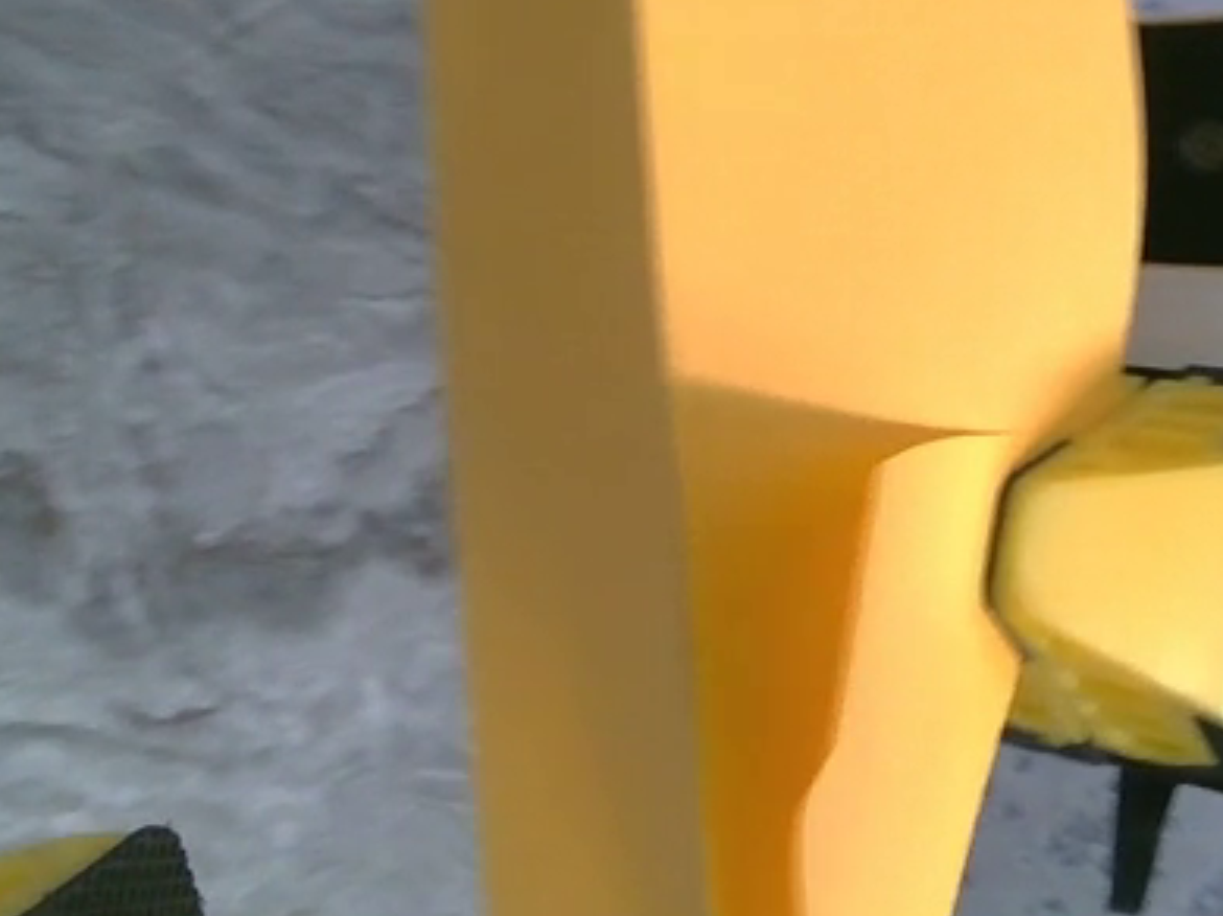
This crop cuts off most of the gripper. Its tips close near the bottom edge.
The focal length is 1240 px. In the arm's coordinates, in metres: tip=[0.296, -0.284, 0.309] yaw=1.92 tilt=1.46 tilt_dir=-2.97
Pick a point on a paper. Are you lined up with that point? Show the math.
Paper: at (751, 312)
Where the gripper would land if lowered vertically: left of the picture
Error right in the picture ≈ -0.019 m, ignoring height (the point only appears right of the landing spot because of the viewpoint)
Error up in the picture ≈ 0.051 m
Picture right, in the arm's axes = (cos(yaw), sin(yaw)) = (cos(1.92), sin(1.92)) = (-0.342, 0.940)
Picture up, in the arm's axes = (-sin(yaw), cos(yaw)) = (-0.940, -0.342)
Move = error right × picture right + error up × picture up = -0.019 × (-0.342, 0.940) + 0.051 × (-0.940, -0.342) = (-0.041, -0.035) m
New position = tip + move = (0.296, -0.284) + (-0.041, -0.035) = (0.255, -0.319) m
Distance to move = √((-0.041)² + (-0.035)²) = 0.054 m
Lined up (within 0.02 m)? 0.054 ≥ 0.02, so no
